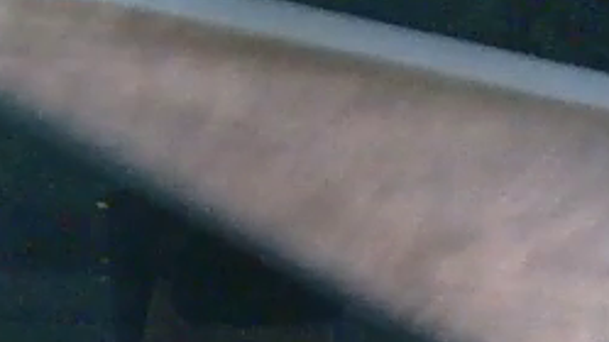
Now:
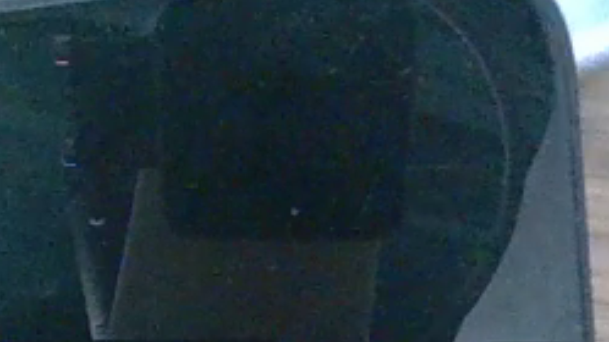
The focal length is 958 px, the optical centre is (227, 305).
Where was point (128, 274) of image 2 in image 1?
moved
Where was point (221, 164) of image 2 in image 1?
moved
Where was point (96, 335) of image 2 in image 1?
moved
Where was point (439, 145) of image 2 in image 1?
moved
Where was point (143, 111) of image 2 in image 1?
moved
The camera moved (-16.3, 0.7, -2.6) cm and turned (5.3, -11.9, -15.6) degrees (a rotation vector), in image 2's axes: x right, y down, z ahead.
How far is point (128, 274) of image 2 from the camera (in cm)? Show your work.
Same point in image 1: it moved, so can't triangulate
Depth ≈ 8.5 cm
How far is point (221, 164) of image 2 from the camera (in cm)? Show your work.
Same point in image 1: it moved, so can't triangulate
Depth ≈ 8.3 cm
